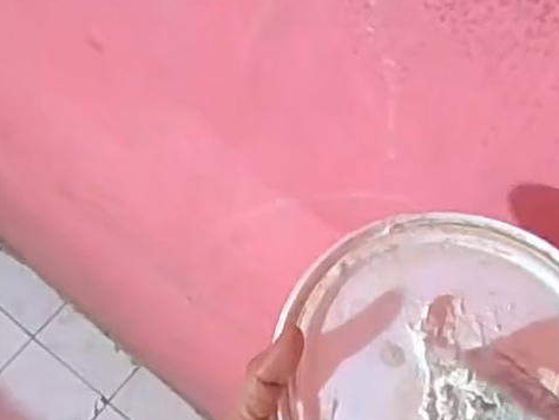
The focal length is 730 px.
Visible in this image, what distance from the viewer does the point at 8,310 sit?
227.5 cm

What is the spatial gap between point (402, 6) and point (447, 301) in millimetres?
170

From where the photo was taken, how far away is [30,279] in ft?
7.547

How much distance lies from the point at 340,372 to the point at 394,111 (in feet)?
0.693

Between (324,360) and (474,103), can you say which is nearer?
(324,360)

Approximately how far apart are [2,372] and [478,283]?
2.135 metres

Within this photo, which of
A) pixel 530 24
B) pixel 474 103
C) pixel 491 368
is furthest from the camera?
pixel 474 103

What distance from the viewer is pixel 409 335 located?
1.190 ft

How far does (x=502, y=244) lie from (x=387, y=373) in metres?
0.095

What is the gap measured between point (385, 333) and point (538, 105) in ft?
0.512

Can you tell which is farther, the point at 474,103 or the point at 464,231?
the point at 474,103

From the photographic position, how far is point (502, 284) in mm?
379

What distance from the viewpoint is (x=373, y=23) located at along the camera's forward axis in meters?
0.448

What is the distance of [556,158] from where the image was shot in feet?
1.408

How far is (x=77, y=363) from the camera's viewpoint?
2189 mm

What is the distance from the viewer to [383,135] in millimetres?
528

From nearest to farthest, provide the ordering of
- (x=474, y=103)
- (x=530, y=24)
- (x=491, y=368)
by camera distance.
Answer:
(x=491, y=368)
(x=530, y=24)
(x=474, y=103)

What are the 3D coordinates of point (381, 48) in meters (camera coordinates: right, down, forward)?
(0.064, -0.100, 0.461)

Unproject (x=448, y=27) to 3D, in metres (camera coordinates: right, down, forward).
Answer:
(0.094, -0.101, 0.411)

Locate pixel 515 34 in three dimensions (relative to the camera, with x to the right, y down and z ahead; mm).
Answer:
(122, -90, 383)

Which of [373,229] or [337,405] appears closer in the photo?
[337,405]

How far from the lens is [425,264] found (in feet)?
1.255

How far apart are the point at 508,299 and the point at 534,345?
0.085 feet
